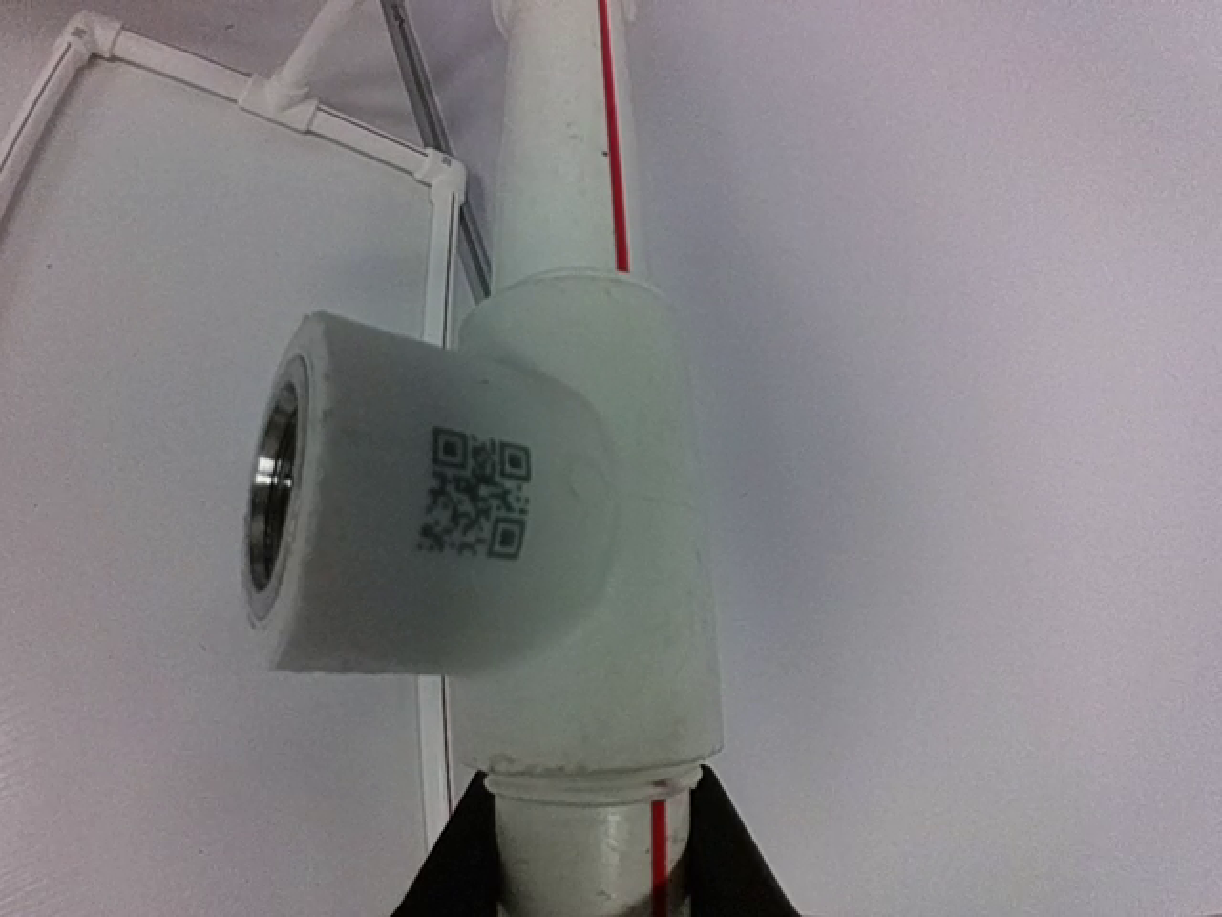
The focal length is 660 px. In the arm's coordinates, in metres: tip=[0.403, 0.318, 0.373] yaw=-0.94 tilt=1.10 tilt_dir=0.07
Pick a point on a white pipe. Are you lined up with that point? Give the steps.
White pipe: pixel (573, 851)
Where the gripper would land if it went straight down: (173, 705)
Offset right in the picture ≈ -0.021 m, after correcting for the viewing angle (in raw pixels, the point is right of the landing spot)
Offset up in the picture ≈ -0.005 m
Picture right, in the arm's axes = (cos(yaw), sin(yaw)) = (cos(-0.94), sin(-0.94)) = (0.590, -0.808)
Picture up, in the arm's axes = (-sin(yaw), cos(yaw)) = (0.808, 0.590)
Move = offset right × picture right + offset up × picture up = -0.021 × (0.590, -0.808) + (-0.005) × (0.808, 0.590) = (-0.016, 0.014) m
New position = tip + move = (0.403, 0.318) + (-0.016, 0.014) = (0.387, 0.332) m
Length of the move = √((-0.016)² + 0.014²) = 0.021 m
Lined up (within 0.02 m)? 0.021 ≥ 0.02, so no
